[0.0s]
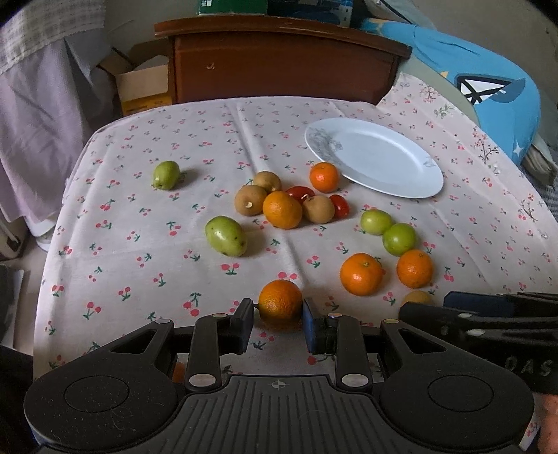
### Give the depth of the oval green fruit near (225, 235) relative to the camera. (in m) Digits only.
0.189

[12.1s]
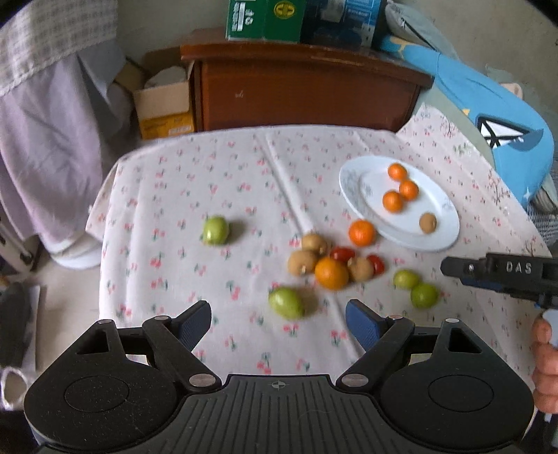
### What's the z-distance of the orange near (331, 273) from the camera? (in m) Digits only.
0.240

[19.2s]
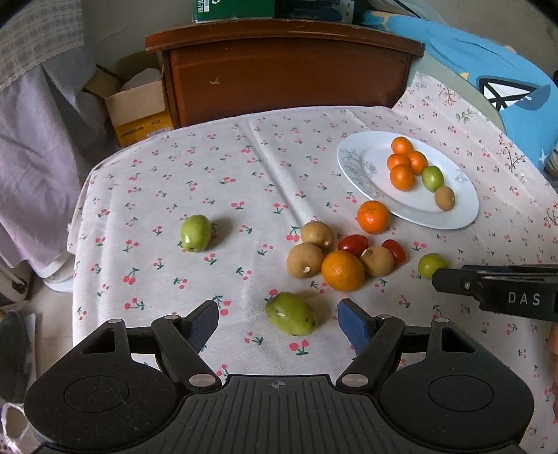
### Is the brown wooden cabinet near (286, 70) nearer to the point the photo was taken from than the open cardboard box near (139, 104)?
Yes.

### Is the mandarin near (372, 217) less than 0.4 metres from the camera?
Yes.

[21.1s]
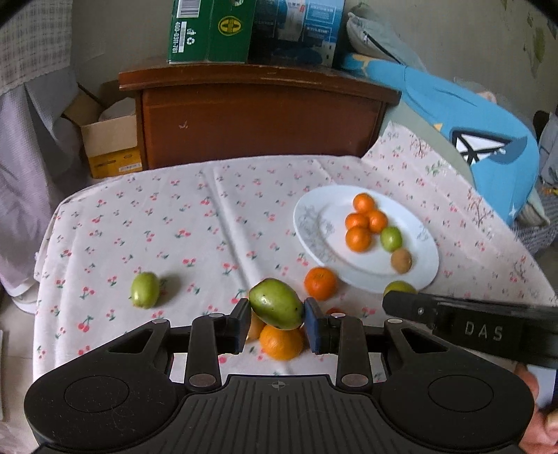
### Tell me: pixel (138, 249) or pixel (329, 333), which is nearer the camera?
pixel (329, 333)

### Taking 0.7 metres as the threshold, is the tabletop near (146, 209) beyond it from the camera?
No.

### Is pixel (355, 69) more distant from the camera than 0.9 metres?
No.

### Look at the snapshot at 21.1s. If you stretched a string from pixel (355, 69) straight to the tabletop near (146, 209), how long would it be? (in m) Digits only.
0.551

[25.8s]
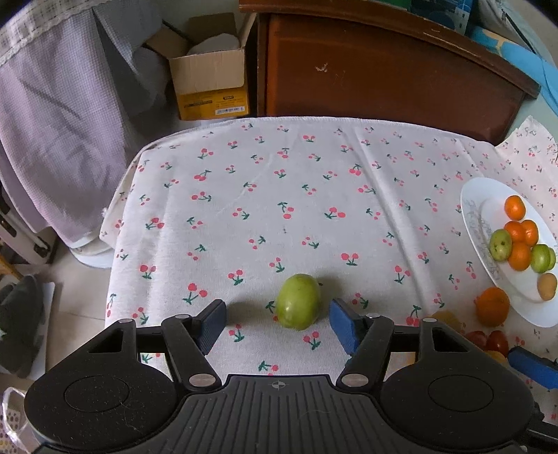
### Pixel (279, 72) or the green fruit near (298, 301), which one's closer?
green fruit near (298, 301)

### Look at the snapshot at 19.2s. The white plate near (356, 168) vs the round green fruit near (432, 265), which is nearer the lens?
round green fruit

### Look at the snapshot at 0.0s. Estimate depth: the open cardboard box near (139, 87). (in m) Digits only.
0.439

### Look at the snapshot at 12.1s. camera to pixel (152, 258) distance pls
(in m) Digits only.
0.253

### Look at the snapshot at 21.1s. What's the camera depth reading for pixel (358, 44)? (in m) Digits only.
0.462

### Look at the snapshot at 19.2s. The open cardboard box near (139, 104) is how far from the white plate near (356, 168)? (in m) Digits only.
0.426

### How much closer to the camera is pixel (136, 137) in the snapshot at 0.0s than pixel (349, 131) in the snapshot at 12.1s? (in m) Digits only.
0.153

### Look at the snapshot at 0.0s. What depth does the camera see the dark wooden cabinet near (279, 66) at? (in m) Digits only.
0.394

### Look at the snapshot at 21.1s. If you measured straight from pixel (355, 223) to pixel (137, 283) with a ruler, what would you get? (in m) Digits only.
0.247

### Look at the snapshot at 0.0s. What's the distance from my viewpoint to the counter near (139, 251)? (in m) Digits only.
0.194

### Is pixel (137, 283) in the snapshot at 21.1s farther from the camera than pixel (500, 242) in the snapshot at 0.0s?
No.

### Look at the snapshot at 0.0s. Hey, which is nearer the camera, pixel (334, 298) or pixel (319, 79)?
pixel (334, 298)

